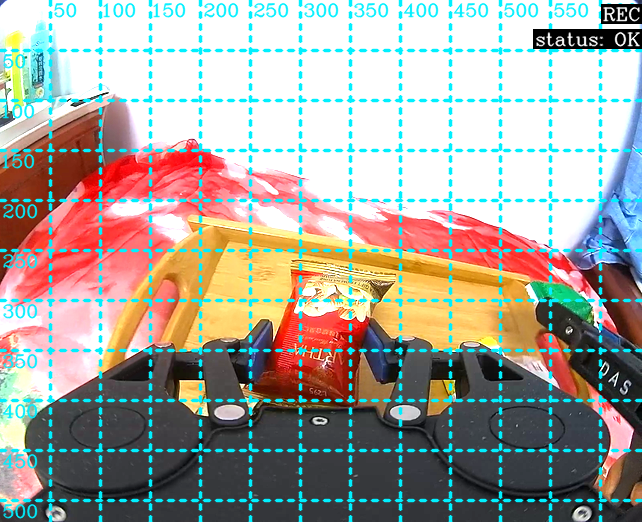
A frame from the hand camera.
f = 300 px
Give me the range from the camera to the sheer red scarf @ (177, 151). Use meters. 0.43 meters
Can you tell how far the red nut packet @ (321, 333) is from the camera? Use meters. 0.12 meters
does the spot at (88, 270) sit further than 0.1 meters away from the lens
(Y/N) Y
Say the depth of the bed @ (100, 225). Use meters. 0.29 meters
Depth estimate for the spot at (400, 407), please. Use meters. 0.06 meters
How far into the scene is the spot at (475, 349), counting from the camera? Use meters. 0.09 meters
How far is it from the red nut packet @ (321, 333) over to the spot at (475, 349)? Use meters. 0.06 meters
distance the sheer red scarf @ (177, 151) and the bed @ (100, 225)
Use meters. 0.20 meters
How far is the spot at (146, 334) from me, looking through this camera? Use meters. 0.19 meters
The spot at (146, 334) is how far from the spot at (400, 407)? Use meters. 0.19 meters
